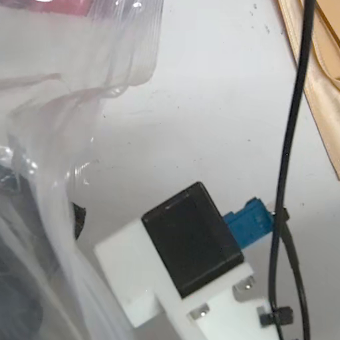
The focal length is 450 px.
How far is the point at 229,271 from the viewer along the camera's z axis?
6.16 inches

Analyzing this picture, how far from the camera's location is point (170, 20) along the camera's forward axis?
372 mm

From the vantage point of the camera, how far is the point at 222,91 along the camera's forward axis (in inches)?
14.51

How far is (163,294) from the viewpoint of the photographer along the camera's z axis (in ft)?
0.48

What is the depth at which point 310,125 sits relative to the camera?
0.40 m

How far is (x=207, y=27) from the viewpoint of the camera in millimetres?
391

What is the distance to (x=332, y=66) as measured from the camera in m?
0.43
